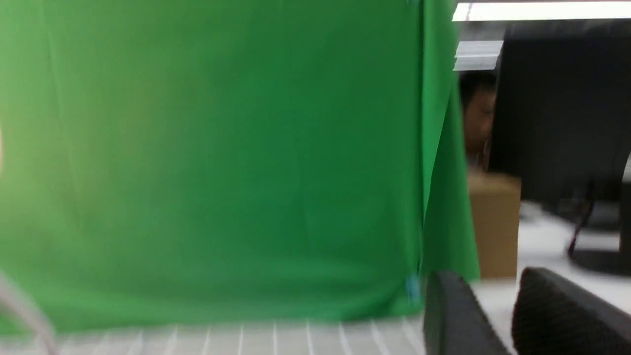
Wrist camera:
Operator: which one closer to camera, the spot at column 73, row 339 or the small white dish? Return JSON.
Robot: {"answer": null}
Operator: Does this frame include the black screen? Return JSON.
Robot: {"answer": true}
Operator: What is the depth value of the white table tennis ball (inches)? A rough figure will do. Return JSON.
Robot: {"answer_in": null}
